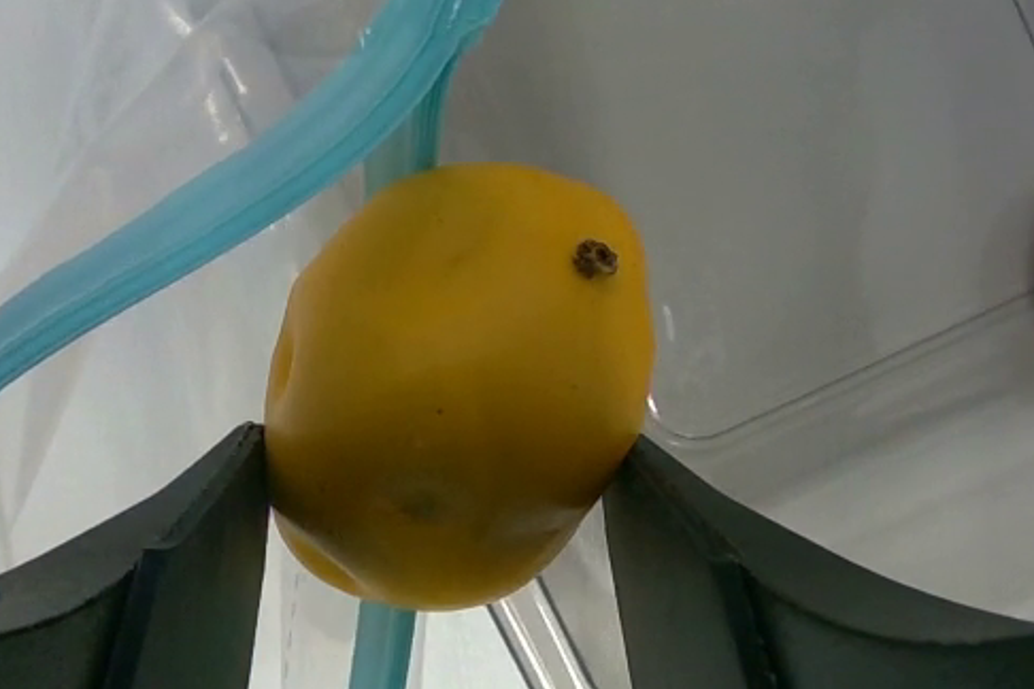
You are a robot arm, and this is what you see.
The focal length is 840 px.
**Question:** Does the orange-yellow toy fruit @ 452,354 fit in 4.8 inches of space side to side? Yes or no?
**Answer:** Yes.

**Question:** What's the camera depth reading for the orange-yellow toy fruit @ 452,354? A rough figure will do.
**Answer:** About 4 inches.

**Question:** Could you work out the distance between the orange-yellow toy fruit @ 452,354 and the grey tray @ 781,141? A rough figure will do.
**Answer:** About 9 inches.

